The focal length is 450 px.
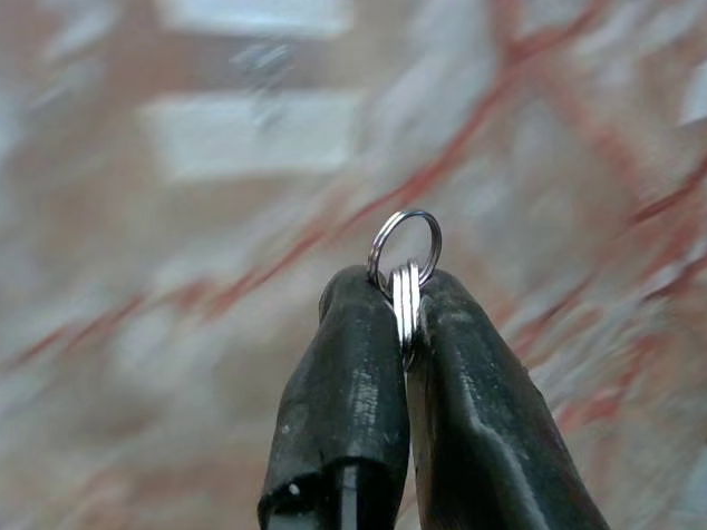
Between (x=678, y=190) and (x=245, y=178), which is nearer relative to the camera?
(x=245, y=178)

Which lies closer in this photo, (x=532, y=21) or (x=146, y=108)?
(x=146, y=108)

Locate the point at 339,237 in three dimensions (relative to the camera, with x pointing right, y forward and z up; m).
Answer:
(-0.007, 0.217, 0.013)

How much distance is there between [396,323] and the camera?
0.078 metres

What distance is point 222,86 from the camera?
0.559 ft

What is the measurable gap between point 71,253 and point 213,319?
66 mm

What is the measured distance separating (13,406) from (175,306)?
8.7cm

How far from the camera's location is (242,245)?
20.3cm

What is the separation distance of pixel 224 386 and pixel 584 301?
0.232 meters

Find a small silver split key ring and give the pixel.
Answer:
[404,245]

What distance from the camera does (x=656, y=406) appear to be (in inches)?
15.71

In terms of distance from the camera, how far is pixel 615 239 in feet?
0.907

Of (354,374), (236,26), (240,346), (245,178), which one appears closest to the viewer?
(354,374)

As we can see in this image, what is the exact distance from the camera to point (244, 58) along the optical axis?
0.550ft

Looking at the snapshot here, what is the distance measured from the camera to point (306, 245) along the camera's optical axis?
21.3 centimetres

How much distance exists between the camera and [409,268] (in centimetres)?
8.9

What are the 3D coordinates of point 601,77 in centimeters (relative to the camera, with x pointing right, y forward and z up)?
(12.2, 21.8, 9.3)

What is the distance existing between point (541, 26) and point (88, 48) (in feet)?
0.601
